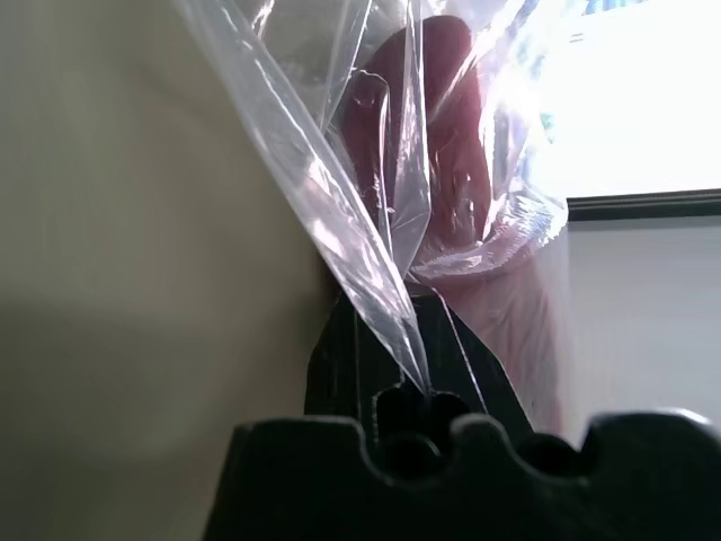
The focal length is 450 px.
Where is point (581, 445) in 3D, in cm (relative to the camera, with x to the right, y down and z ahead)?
(2.9, 2.2, 5.6)

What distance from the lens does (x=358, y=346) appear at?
0.238 feet

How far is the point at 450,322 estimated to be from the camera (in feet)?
0.25

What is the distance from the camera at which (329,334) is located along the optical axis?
0.249 feet

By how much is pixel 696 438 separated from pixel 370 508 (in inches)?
1.54

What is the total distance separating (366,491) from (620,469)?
2.9cm

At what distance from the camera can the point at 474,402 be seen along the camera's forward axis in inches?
2.49

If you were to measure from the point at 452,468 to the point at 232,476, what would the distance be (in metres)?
0.03

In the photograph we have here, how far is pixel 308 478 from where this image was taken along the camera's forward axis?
5.2cm

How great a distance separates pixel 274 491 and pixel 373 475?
0.039ft

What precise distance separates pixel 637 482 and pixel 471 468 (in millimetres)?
18

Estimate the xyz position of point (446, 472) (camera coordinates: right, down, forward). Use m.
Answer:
(0.011, 0.025, 0.054)

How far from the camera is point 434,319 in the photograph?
74 millimetres

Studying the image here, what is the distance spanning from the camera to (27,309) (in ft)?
0.26

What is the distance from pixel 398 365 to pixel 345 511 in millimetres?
24

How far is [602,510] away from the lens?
0.05 meters

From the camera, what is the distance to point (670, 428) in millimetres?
53

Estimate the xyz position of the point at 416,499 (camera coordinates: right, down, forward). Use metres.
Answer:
(0.007, 0.027, 0.051)
